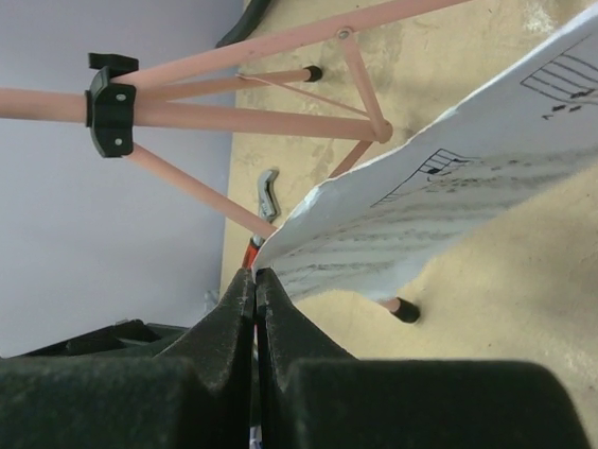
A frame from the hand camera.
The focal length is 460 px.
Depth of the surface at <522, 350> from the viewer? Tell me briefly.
The camera sees the surface at <522, 350> at a depth of 36.1 cm.
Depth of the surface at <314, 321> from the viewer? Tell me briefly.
The camera sees the surface at <314, 321> at a depth of 60.4 cm.
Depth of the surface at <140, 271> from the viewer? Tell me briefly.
The camera sees the surface at <140, 271> at a depth of 84.0 cm.
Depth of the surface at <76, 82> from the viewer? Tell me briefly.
The camera sees the surface at <76, 82> at a depth of 70.5 cm.
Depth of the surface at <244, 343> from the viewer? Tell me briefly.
The camera sees the surface at <244, 343> at a depth of 8.6 cm.
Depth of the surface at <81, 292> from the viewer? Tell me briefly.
The camera sees the surface at <81, 292> at a depth of 79.3 cm.
